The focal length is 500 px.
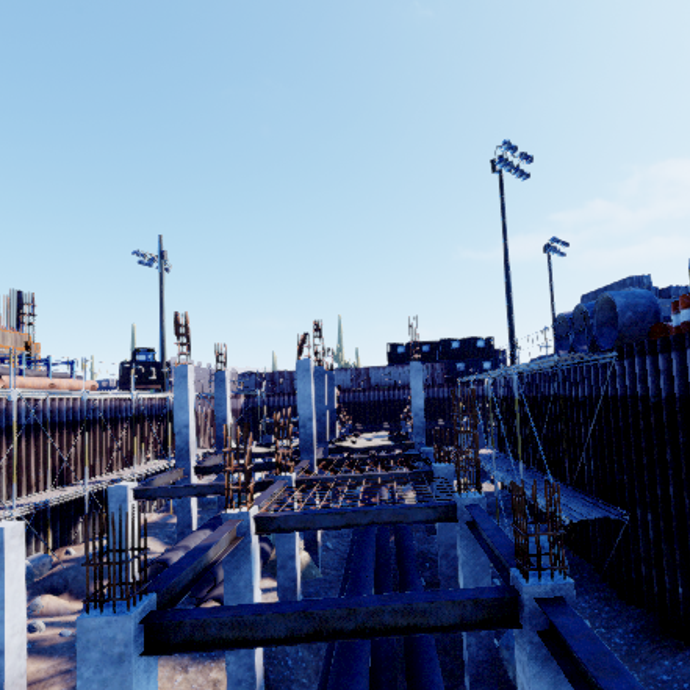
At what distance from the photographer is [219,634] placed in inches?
234

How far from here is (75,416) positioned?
24.1 metres

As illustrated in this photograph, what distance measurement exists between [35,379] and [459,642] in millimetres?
20584

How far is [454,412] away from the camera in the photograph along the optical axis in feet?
35.5

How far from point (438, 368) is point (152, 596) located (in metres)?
47.7

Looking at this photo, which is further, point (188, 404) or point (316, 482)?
point (188, 404)

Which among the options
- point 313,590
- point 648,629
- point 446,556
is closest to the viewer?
point 648,629

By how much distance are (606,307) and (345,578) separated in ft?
36.2

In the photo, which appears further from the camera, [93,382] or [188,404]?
[93,382]

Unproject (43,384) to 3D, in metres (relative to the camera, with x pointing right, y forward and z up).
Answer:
(-13.14, 23.95, -1.82)

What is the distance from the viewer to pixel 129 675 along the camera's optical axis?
5715 millimetres

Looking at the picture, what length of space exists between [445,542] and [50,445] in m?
17.0

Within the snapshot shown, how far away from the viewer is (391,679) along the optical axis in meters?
8.90

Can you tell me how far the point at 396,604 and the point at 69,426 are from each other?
2189 centimetres

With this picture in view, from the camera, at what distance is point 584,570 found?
13848 millimetres

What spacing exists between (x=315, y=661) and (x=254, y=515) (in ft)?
16.7

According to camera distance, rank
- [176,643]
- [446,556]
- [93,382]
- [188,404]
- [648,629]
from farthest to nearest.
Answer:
[93,382] > [188,404] > [446,556] > [648,629] > [176,643]

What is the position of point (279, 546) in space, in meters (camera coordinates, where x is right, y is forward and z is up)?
(-1.91, 15.49, -6.23)

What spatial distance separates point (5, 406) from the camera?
20.1m

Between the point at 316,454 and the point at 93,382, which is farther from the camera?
the point at 93,382

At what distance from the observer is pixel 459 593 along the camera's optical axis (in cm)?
577

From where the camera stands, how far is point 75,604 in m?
17.7

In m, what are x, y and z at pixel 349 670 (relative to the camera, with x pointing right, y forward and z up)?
(0.12, 8.01, -5.32)
